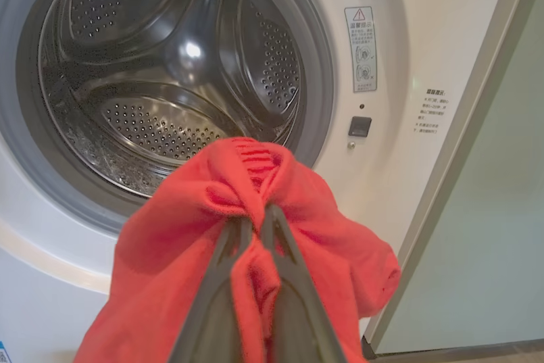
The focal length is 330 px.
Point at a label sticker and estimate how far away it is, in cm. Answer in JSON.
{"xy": [359, 14], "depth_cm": 31.1}
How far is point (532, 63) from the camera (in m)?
0.348
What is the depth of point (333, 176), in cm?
39.3
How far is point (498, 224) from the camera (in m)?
0.457
